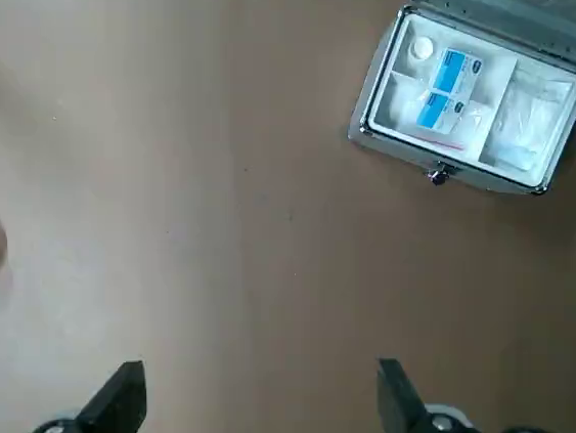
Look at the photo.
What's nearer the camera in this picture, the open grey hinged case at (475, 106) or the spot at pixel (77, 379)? open grey hinged case at (475, 106)
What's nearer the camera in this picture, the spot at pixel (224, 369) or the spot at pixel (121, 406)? spot at pixel (121, 406)
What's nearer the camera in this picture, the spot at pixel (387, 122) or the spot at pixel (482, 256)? spot at pixel (387, 122)
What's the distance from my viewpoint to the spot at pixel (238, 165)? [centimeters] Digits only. 60.2
